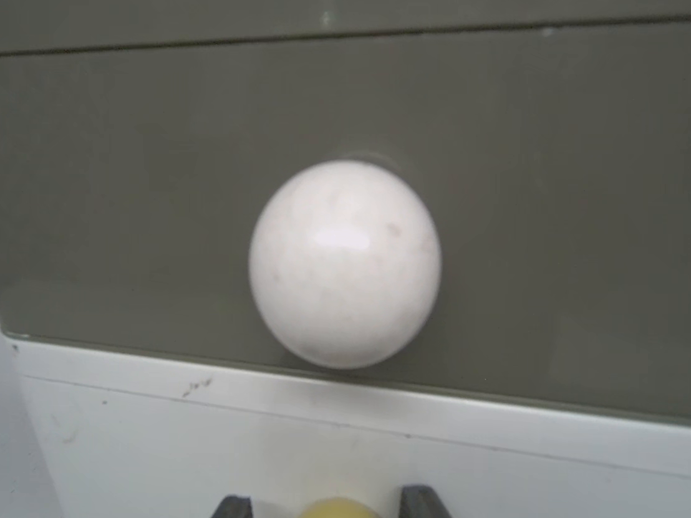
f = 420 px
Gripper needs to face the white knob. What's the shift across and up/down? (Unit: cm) right: 0.2 cm, up: 6.5 cm
